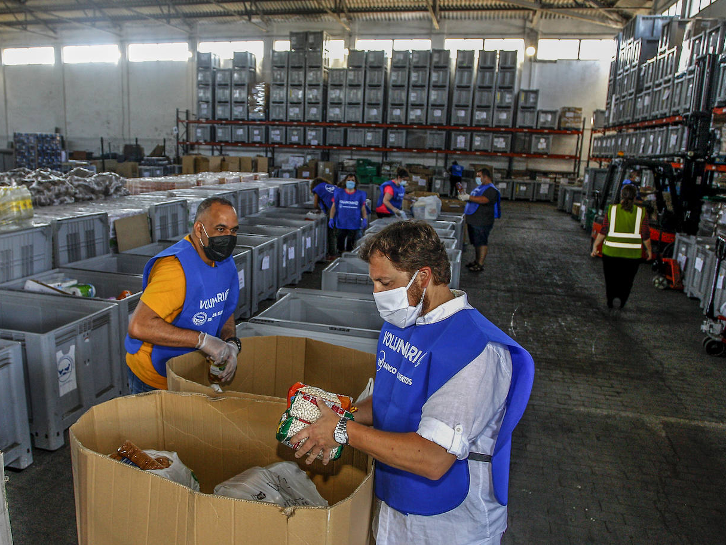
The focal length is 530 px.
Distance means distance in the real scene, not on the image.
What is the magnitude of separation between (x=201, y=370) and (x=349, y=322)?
1655mm

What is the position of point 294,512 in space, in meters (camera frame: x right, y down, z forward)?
(-0.17, 0.58, 1.29)

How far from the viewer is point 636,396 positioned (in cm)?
484

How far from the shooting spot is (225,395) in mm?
1860

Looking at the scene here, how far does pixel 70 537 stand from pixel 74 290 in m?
2.09

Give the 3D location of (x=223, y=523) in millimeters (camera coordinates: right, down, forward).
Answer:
(-350, 630, 1333)

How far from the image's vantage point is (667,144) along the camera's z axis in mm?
10714

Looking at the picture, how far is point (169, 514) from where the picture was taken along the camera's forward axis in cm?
137

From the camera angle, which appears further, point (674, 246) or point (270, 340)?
point (674, 246)

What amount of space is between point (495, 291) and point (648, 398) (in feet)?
11.7

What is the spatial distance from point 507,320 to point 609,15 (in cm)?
1606

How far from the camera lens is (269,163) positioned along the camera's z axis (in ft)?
64.2

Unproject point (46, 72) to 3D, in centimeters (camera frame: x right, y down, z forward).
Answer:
(-1422, -898, 2374)

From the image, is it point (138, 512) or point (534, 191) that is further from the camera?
point (534, 191)

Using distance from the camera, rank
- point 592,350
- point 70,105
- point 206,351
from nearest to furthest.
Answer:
point 206,351 < point 592,350 < point 70,105

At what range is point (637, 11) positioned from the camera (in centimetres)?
1809

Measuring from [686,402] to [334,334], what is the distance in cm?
351

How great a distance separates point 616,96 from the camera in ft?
49.3

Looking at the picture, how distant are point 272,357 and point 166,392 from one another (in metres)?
0.89

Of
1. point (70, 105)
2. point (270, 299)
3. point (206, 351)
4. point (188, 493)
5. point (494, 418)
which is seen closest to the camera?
point (188, 493)

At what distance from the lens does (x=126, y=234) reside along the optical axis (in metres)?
5.67

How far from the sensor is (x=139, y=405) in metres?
1.86

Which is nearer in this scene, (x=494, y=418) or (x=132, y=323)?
(x=494, y=418)
